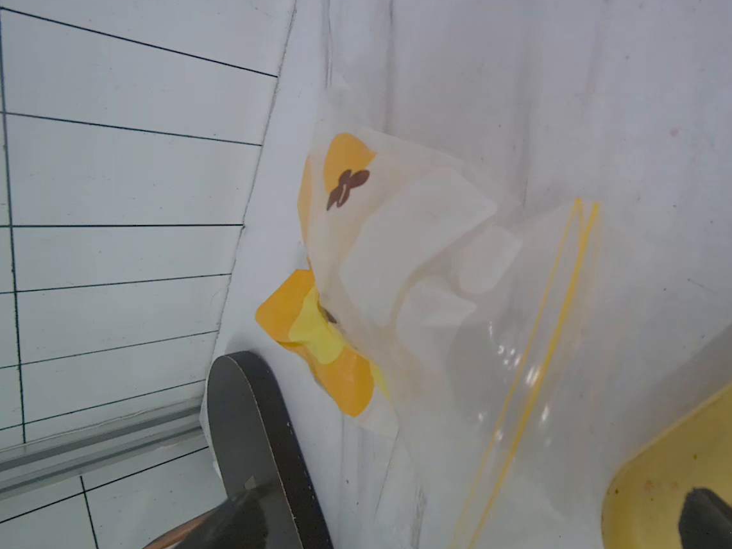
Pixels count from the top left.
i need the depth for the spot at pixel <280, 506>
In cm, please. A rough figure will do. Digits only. 32
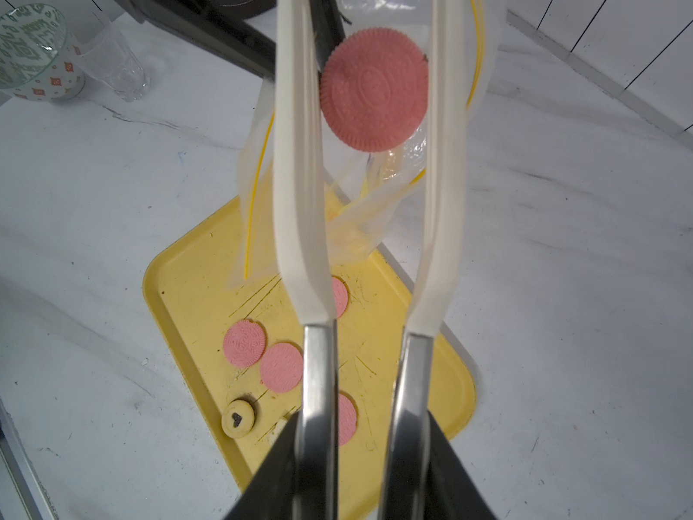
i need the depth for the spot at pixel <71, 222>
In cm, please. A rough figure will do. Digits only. 36
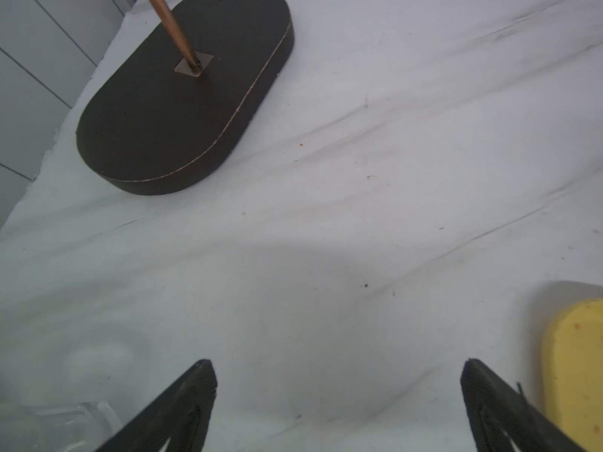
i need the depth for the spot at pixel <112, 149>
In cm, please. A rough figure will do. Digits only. 19
